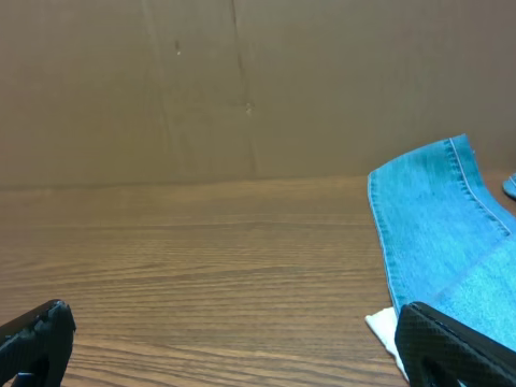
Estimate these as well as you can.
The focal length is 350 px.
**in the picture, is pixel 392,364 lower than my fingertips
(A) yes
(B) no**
(A)

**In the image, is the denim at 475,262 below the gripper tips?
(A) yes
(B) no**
(B)

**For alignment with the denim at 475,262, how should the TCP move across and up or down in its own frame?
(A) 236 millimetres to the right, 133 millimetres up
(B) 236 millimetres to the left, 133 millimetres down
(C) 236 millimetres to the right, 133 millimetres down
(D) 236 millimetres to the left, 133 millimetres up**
(C)

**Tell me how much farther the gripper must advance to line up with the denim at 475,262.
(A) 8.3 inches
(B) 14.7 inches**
(A)

